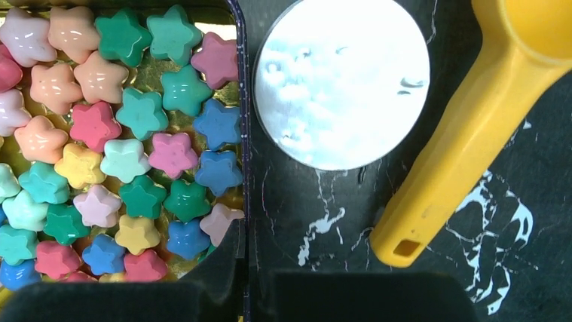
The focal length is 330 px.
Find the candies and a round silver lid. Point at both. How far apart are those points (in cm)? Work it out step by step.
Candies: pixel (121, 151), depth ≈ 15.6 cm
Round silver lid: pixel (342, 84), depth ≈ 15.2 cm
Difference across the image ≈ 10.9 cm
Depth difference = 15.6 - 15.2 = 0.4 cm
Distance = √(difference across the image² + depth difference²) = √(10.9² + 0.4²) = 10.9 cm
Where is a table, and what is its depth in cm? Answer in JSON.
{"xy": [310, 219], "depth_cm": 18.9}
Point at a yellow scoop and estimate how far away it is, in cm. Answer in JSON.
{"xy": [445, 173], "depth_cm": 14.4}
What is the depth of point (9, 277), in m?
0.18
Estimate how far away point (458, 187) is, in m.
0.15
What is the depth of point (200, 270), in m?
0.09
